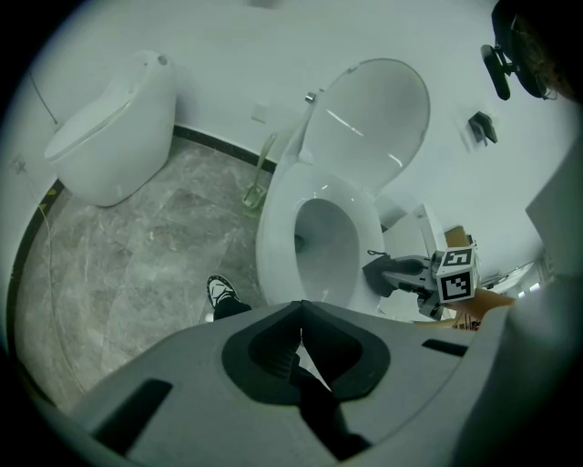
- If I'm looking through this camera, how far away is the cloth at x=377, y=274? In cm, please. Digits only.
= 29
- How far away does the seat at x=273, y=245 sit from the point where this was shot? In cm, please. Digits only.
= 24
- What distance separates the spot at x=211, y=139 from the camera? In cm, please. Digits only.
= 72
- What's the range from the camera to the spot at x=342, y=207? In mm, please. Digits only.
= 416
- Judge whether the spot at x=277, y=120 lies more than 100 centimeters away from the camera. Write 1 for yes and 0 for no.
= 0
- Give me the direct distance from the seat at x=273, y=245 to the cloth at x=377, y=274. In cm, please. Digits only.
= 25
